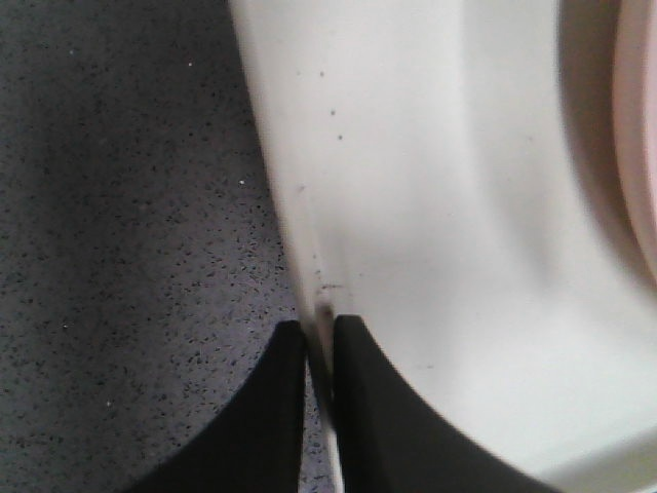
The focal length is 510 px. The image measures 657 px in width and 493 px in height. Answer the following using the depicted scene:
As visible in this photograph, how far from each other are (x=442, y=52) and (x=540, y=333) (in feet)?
0.258

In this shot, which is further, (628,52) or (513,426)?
(513,426)

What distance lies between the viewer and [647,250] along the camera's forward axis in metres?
0.132

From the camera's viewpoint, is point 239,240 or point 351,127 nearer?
point 351,127

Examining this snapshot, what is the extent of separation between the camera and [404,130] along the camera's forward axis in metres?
0.127

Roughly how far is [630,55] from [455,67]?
0.038 metres

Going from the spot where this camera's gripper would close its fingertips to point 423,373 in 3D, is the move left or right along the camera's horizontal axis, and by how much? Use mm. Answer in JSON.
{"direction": "right", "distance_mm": 28}

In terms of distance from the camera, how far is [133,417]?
0.784ft

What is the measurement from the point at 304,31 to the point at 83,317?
183 mm

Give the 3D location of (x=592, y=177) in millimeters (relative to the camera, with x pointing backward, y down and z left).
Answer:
(-136, -12, -74)

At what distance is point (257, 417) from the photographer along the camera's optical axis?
0.076m

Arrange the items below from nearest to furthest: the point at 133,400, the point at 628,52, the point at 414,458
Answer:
1. the point at 414,458
2. the point at 628,52
3. the point at 133,400

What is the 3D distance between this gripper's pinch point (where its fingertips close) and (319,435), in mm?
150

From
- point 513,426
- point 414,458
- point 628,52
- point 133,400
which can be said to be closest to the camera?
point 414,458

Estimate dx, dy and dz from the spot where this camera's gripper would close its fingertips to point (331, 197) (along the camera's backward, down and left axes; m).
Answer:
(-0.007, -0.037, -0.004)

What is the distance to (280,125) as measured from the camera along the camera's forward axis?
0.416 ft

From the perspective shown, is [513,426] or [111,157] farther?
[111,157]

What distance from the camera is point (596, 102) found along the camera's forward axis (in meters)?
0.134

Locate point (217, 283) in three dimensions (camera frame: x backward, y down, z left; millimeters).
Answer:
(-251, 30, 48)

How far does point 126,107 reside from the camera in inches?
9.96

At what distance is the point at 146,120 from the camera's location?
0.833 ft

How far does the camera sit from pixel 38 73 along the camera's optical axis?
0.248m

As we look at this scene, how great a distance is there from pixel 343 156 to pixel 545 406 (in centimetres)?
8.8

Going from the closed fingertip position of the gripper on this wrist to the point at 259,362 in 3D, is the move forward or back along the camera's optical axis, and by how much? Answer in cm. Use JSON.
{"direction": "back", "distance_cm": 2.6}

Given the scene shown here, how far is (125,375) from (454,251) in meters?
0.177

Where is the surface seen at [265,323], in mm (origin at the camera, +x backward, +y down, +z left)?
(-251, 49, 24)

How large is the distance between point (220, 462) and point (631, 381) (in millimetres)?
132
